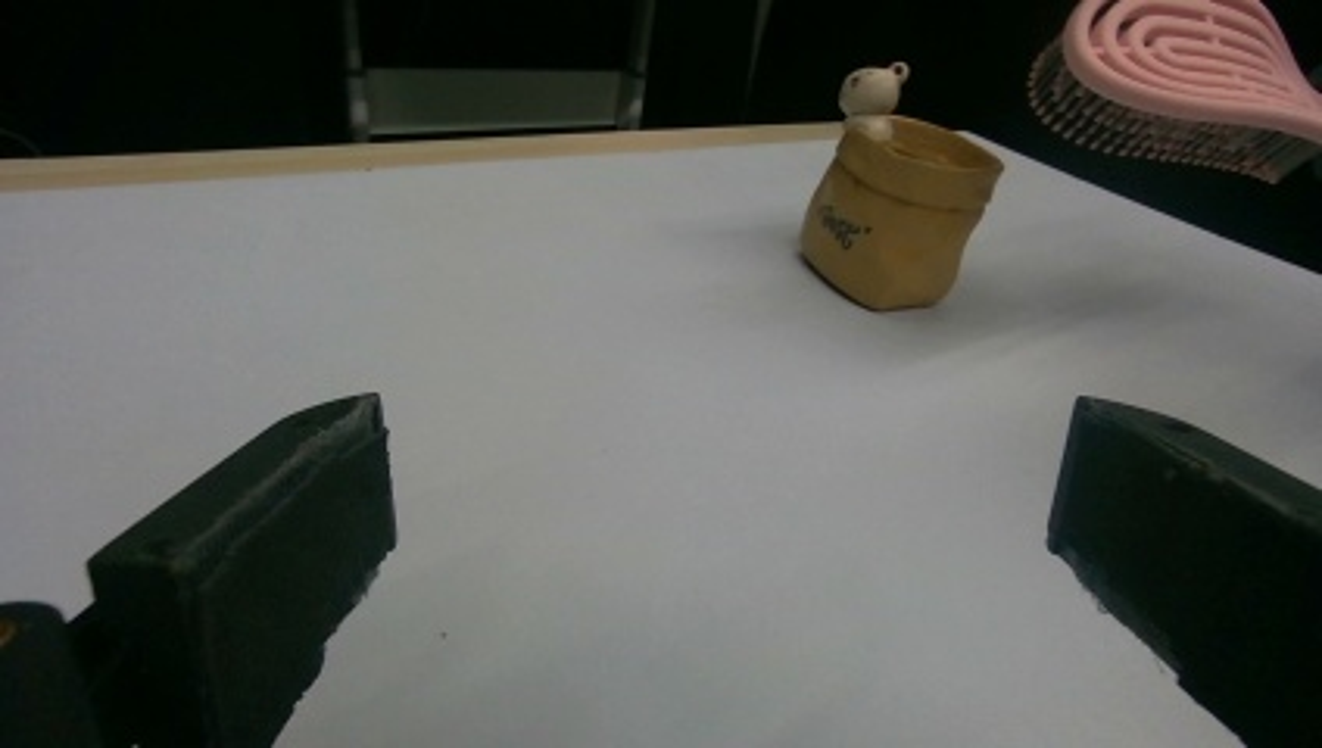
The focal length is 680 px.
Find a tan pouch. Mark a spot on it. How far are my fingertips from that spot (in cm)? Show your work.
Where the fingertips would meet: at (718, 418), depth ≈ 11.4 cm
Tan pouch: at (902, 210), depth ≈ 31.2 cm
Ahead = object depth - fingertip depth = 31.2 - 11.4 = 19.8 cm
Right of the fingertips ≈ 10.2 cm
Down from the fingertips ≈ -8.3 cm
Straight-line distance = √(ahead² + right² + down²) = √(19.8² + 10.2² + (-8.3)²) = 23.8 cm
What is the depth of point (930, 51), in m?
1.450
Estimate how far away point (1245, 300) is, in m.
0.448
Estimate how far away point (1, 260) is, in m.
0.267
